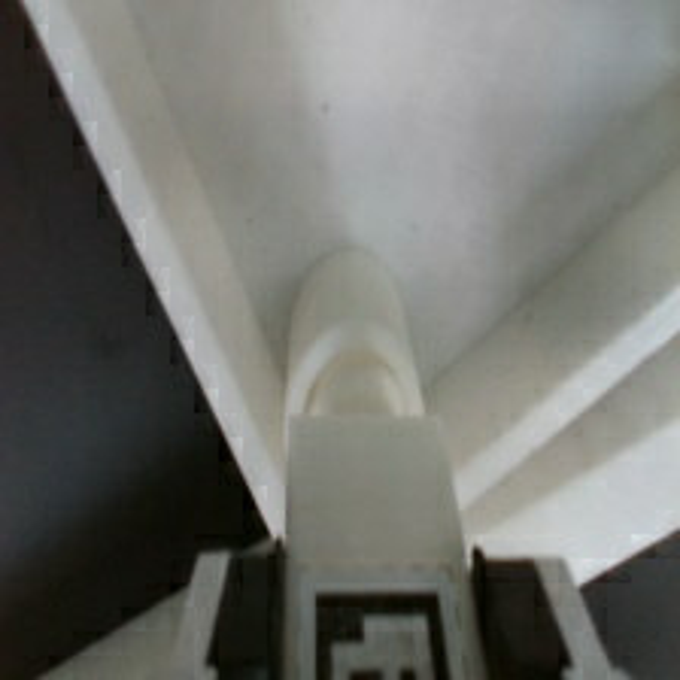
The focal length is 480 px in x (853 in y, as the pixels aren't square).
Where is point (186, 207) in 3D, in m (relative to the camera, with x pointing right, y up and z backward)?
(-0.037, 0.017, -0.114)

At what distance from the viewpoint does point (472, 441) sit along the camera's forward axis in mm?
126

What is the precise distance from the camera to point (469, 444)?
126 millimetres

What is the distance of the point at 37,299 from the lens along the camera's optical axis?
127 millimetres

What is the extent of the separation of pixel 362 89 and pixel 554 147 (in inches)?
1.97

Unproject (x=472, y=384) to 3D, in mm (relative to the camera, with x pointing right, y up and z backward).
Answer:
(36, -8, -137)

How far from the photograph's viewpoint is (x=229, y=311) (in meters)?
0.119

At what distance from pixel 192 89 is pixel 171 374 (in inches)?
1.81

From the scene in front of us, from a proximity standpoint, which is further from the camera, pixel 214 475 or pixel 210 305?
pixel 214 475

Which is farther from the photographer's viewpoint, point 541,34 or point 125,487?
point 125,487

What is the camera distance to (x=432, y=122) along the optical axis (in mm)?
120

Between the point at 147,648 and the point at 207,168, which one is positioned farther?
the point at 147,648

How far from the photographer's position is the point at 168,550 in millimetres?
150

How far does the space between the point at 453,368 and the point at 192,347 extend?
7.2cm

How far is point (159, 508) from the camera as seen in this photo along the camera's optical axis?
0.146 m

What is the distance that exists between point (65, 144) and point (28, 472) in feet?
0.193

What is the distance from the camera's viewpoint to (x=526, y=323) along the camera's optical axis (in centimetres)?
13.4

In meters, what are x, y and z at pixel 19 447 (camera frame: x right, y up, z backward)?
(-0.093, -0.018, -0.138)

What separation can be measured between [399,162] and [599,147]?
0.052m

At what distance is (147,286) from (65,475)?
0.146ft

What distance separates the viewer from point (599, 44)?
11.7 centimetres
